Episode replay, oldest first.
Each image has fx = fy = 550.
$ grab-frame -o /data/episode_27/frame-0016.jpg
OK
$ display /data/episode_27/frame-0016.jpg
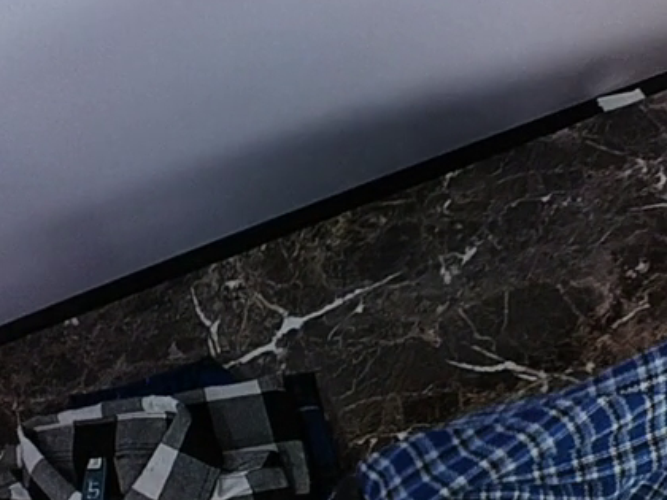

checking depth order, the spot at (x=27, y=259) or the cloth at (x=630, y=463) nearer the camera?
cloth at (x=630, y=463)
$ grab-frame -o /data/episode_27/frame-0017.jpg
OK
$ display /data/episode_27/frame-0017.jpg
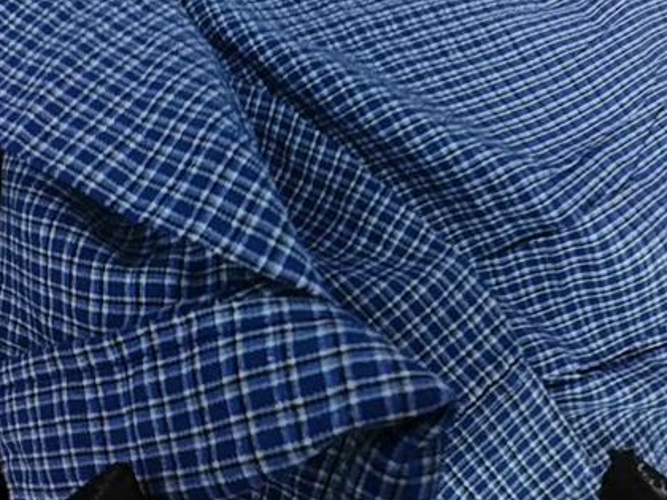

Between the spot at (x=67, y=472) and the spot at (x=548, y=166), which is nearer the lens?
spot at (x=67, y=472)
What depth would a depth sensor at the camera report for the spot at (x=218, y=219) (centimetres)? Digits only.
11.9
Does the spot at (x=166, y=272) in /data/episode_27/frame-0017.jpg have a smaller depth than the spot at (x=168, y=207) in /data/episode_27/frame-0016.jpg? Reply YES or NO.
YES
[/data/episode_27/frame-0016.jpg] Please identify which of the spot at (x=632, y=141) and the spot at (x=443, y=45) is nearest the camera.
spot at (x=443, y=45)
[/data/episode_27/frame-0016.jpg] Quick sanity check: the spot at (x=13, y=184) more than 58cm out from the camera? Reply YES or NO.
NO
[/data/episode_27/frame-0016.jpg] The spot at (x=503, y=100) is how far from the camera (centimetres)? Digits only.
50.4
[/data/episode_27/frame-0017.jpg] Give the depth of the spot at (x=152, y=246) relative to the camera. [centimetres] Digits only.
12.6
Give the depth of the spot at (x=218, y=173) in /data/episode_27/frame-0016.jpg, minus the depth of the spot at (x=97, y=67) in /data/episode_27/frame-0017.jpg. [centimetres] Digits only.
32.3
